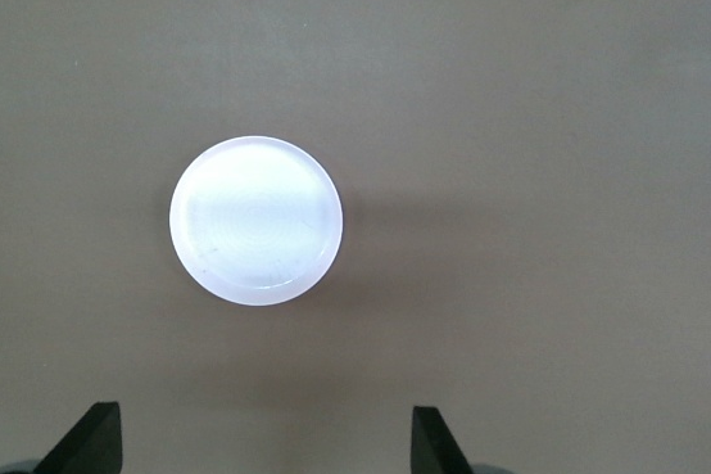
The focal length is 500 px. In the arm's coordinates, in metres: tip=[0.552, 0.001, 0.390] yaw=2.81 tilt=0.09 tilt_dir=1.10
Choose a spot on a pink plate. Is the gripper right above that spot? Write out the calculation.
Pink plate: at (258, 238)
Where the gripper would land: (294, 220)
Error right in the picture ≈ -0.041 m
Error up in the picture ≈ -0.020 m
Picture right, in the arm's axes = (cos(yaw), sin(yaw)) = (cos(2.81), sin(2.81)) = (-0.946, 0.326)
Picture up, in the arm's axes = (-sin(yaw), cos(yaw)) = (-0.326, -0.946)
Move = error right × picture right + error up × picture up = -0.041 × (-0.946, 0.326) + (-0.020) × (-0.326, -0.946) = (0.045, 0.006) m
New position = tip + move = (0.552, 0.001) + (0.045, 0.006) = (0.597, 0.007) m
Distance to move = √(0.045² + 0.006²) = 0.045 m
Lined up (within 0.02 m)? 0.045 ≥ 0.02, so no
